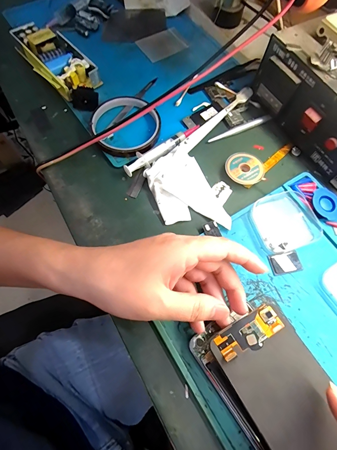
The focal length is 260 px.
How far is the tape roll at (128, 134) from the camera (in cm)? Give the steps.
Edge pixels: (90, 126), (160, 126)
Physical span across the line of sight: about 8.7 cm
Apparent span = 160 - 90 = 70 px
Distance = focal length * physical span / apparent span = 260 * 8.7 / 70 = 32.3 cm
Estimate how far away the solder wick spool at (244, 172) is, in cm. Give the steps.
Edge pixels: (225, 169), (264, 170)
Physical span across the line of sight: about 4.8 cm
Apparent span = sqrt((264 - 225)^2 + (170 - 169)^2) = 39 px
Distance = focal length * physical span / apparent span = 260 * 4.8 / 39 = 32.0 cm
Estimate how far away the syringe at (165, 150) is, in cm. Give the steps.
Edge pixels: (125, 171), (198, 127)
Physical span across the line of sight: about 10.4 cm
Apparent span = sqrt((198 - 125)^2 + (171 - 127)^2) = 85 px
Distance = focal length * physical span / apparent span = 260 * 10.4 / 85 = 31.8 cm
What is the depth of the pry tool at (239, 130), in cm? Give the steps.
Edge pixels: (207, 142), (270, 117)
Physical span across the line of sight: about 8.8 cm
Apparent span = sqrt((270 - 207)^2 + (142 - 117)^2) = 68 px
Distance = focal length * physical span / apparent span = 260 * 8.8 / 68 = 33.6 cm
